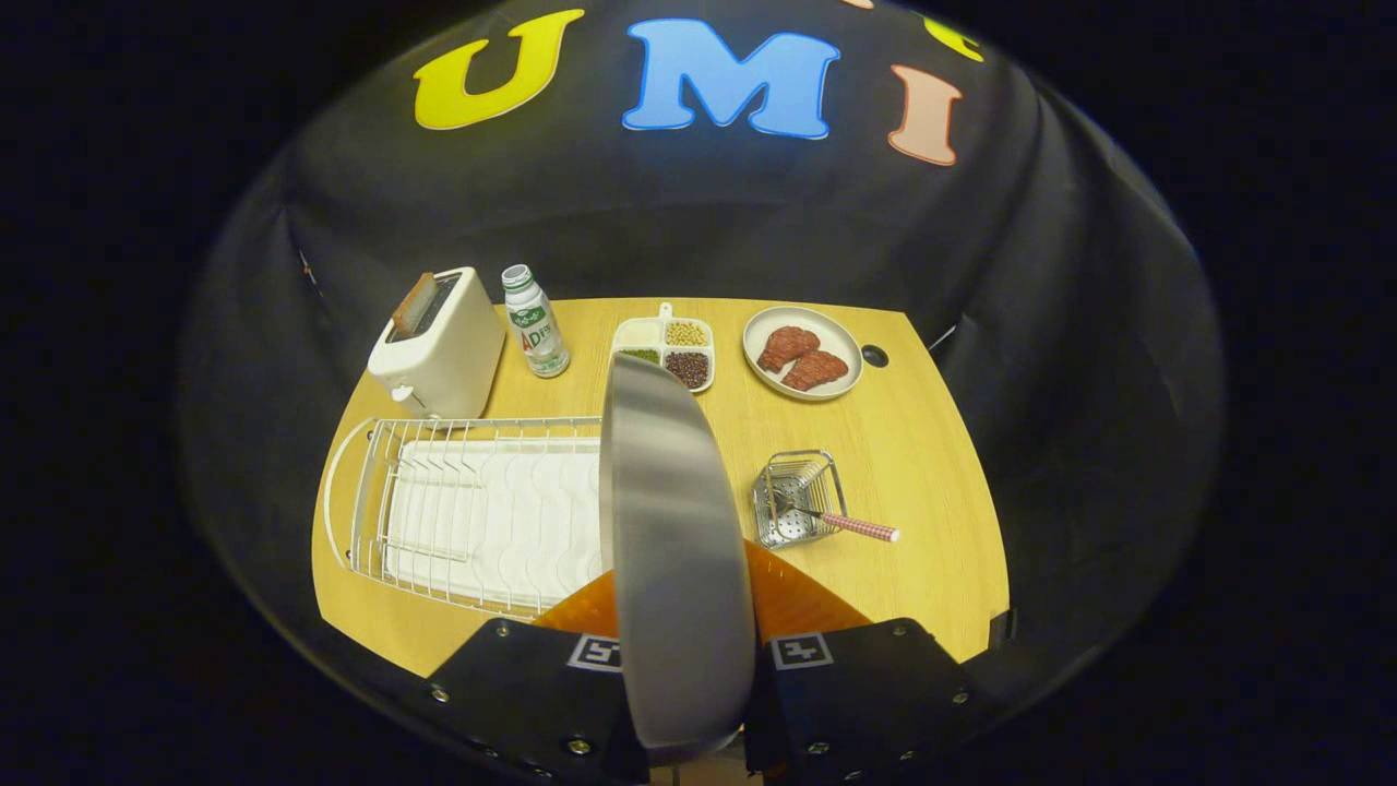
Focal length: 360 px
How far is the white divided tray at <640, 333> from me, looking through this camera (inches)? 21.7 inches
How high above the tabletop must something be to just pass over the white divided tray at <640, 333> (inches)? 0.8 inches
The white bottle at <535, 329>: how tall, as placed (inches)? 7.8 inches
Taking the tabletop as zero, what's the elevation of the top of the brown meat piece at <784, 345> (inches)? 1.0 inches
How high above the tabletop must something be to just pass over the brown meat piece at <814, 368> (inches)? 0.9 inches
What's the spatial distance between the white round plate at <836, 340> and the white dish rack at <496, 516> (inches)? 23.6 inches
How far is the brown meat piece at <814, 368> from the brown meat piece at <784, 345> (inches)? 2.6 inches
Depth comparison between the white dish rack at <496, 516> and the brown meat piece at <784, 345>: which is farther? the brown meat piece
